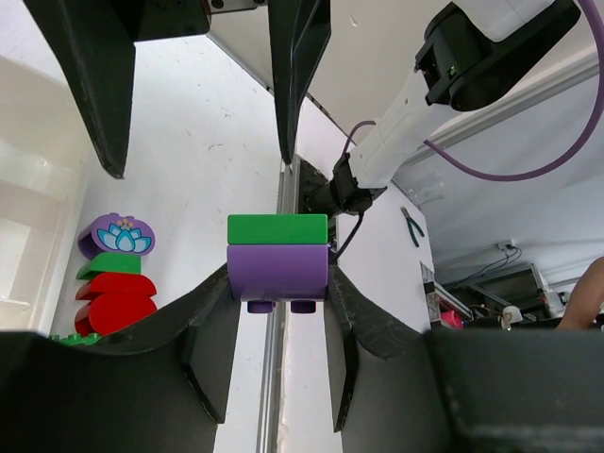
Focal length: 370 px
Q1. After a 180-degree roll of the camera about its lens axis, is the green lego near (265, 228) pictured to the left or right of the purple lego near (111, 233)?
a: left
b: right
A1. a: left

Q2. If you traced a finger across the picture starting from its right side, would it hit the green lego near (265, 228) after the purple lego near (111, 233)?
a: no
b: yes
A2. a: no

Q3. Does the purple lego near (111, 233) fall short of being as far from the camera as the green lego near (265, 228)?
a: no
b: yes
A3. a: no

